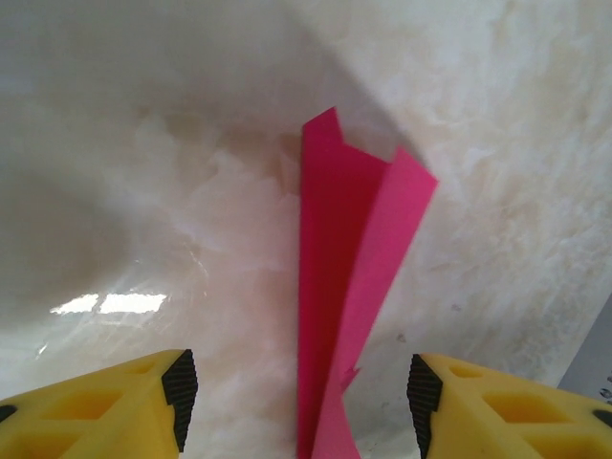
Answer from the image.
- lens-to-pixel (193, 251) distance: 118 mm
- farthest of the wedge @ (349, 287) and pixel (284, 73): the wedge @ (349, 287)
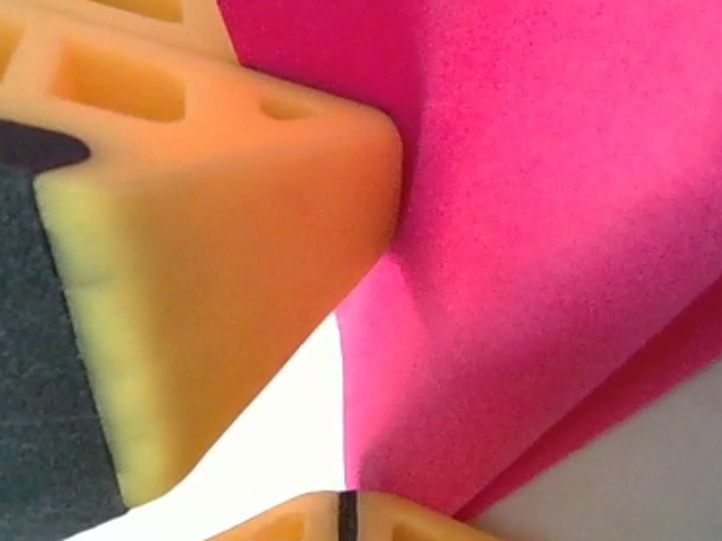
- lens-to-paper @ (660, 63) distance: 58 mm
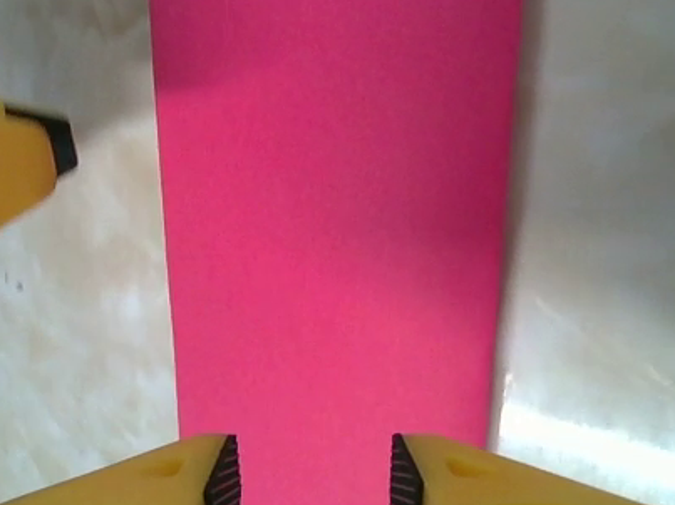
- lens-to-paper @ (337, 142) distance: 148 mm
